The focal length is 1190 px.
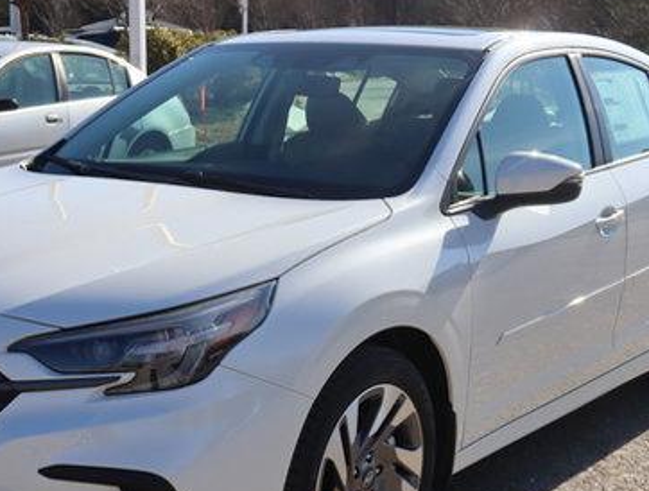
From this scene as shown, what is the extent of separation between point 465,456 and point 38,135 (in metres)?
6.71

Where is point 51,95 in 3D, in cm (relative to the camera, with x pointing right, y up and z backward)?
(-232, 127, -1008)

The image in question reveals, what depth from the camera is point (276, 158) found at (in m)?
4.12

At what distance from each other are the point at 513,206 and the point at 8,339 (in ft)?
5.95

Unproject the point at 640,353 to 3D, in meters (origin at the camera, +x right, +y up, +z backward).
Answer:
(1.30, -0.45, -4.98)

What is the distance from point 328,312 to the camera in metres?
3.16

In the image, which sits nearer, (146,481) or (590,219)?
(146,481)

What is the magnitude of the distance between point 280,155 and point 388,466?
1.20 meters

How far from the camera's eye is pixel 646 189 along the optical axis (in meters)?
4.83

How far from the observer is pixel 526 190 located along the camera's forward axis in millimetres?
3845

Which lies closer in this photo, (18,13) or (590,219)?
(590,219)

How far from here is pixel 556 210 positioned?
424cm

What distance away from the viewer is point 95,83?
34.8ft

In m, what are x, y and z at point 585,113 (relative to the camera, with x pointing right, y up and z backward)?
(1.01, 0.51, -4.72)

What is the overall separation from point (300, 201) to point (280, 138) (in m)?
0.57

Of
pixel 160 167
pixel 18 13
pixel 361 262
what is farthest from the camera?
pixel 18 13

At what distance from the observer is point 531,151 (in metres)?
4.22

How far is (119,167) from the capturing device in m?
4.23

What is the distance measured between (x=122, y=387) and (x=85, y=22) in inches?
2104

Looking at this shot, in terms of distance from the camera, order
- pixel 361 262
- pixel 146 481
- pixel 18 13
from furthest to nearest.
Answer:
pixel 18 13, pixel 361 262, pixel 146 481

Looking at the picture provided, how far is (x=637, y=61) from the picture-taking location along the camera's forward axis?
5363 millimetres

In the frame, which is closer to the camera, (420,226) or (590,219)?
(420,226)

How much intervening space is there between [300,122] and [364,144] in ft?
1.09
